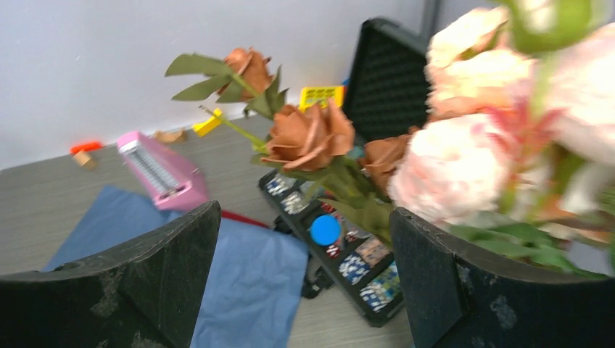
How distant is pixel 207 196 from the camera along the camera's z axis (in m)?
0.671

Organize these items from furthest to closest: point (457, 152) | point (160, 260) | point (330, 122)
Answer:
point (330, 122), point (457, 152), point (160, 260)

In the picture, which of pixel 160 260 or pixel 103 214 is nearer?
pixel 160 260

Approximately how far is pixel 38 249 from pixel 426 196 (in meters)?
0.857

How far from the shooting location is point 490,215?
0.149 metres

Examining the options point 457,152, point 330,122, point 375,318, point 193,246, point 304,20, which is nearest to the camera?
point 193,246

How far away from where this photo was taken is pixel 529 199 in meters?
0.142

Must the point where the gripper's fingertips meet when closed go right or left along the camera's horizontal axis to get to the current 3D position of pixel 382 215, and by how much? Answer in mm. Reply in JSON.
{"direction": "right", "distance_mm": 49}

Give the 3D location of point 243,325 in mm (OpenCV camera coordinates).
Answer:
(-111, 252, 525)

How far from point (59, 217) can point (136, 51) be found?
0.429m

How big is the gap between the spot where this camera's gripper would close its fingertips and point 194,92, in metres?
0.113

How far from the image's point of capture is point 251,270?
1.774 ft

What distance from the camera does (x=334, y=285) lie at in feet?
1.763

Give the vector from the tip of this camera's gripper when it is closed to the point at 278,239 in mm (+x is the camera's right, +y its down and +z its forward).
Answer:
(-49, 93, 383)

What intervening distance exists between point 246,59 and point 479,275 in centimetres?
17.8

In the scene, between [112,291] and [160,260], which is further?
[160,260]

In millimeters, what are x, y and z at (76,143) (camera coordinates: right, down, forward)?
(-608, -83, 811)

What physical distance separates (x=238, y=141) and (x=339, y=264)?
38.9cm

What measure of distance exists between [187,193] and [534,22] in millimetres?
613

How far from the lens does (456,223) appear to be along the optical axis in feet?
0.491

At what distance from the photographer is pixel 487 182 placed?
135mm

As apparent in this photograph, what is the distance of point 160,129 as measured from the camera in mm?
804

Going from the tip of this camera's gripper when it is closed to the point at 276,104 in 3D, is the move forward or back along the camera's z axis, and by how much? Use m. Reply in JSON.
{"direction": "forward", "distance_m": 0.057}

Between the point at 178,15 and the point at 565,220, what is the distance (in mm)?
650

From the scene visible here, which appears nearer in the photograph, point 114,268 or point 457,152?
point 114,268

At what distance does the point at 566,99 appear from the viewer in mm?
110

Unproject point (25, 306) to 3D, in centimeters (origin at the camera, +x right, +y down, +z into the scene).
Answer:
(-4.6, 2.1, 5.0)
